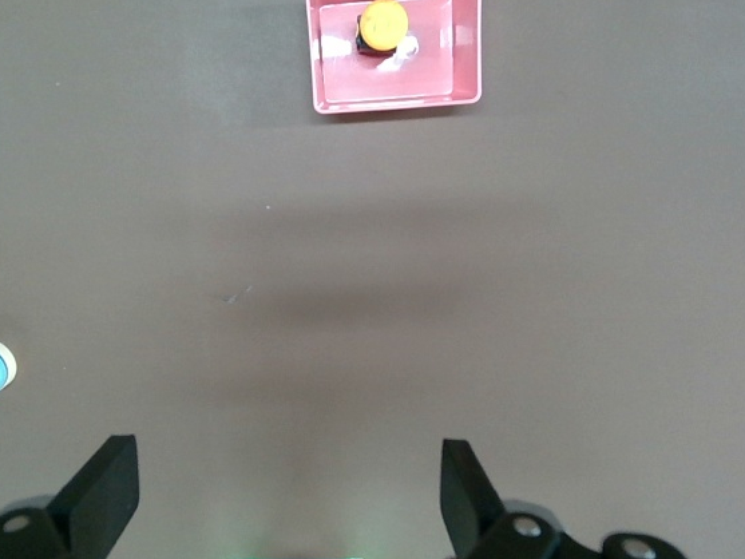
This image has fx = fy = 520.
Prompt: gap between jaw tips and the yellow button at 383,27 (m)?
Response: 0.362 m

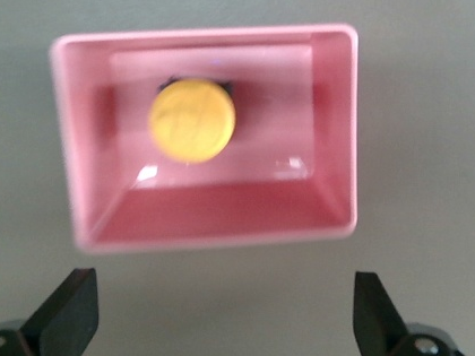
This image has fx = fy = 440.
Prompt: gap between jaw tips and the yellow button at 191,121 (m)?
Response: 0.077 m

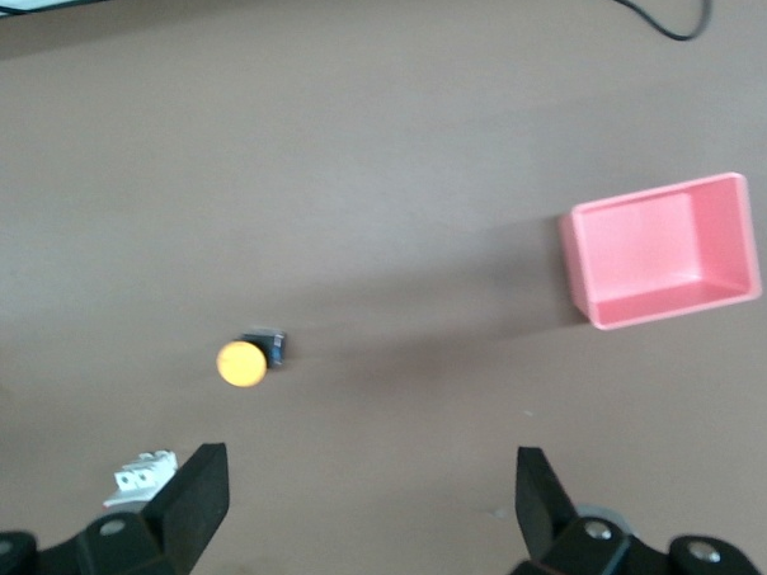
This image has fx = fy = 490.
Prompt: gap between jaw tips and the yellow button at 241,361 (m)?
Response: 0.285 m

